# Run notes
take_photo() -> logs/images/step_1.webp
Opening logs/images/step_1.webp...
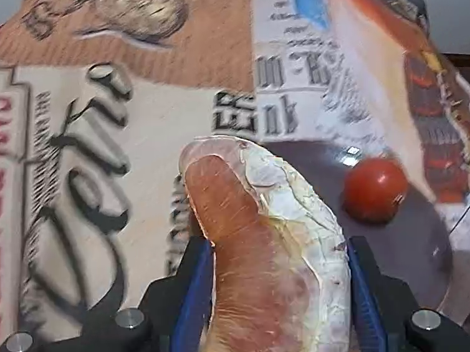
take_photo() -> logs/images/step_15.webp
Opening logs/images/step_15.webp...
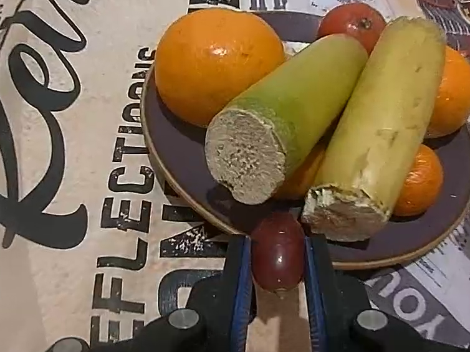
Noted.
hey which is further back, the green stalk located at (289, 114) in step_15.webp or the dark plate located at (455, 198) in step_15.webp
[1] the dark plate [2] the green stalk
1
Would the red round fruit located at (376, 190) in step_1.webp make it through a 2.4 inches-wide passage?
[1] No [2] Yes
2
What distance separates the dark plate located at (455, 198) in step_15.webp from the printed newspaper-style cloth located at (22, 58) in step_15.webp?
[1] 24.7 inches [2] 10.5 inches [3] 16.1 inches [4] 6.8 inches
2
